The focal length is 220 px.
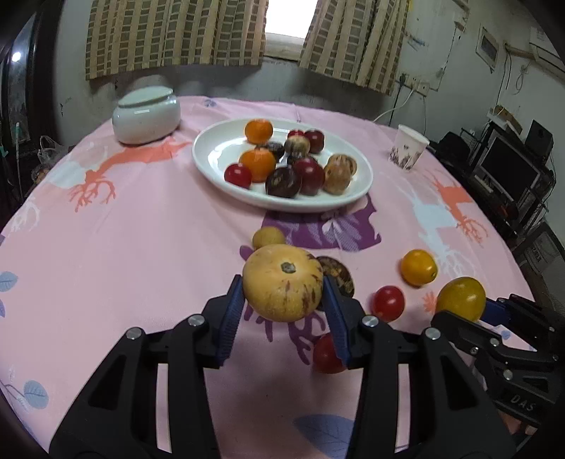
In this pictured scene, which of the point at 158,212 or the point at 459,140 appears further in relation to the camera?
the point at 459,140

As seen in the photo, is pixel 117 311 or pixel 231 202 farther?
pixel 231 202

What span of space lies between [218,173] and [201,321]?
0.711 feet

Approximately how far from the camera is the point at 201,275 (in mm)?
166

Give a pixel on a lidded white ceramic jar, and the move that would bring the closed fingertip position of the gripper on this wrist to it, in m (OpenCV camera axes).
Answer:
(146, 117), offset (-0.223, -0.210, 0.143)

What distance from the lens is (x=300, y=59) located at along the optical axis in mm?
702

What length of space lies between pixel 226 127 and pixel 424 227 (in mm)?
346

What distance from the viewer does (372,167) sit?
36.8 centimetres

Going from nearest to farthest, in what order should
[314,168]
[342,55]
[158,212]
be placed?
[158,212] → [314,168] → [342,55]

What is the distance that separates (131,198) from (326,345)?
9.73 inches

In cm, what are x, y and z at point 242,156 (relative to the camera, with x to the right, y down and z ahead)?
(-4.8, -8.0, 24.8)

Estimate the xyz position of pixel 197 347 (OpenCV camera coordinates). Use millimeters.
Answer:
(-31, 46, 67)

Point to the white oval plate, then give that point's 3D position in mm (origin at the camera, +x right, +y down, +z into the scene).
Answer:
[219, 152], at (-93, -105, 298)

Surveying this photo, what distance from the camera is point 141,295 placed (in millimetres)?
140

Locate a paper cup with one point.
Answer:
[407,147]

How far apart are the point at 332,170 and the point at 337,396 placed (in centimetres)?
23.4

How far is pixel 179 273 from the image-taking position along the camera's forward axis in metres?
0.164

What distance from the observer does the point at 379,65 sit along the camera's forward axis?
0.690 m

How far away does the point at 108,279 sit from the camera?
0.455 ft

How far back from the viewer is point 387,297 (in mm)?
158
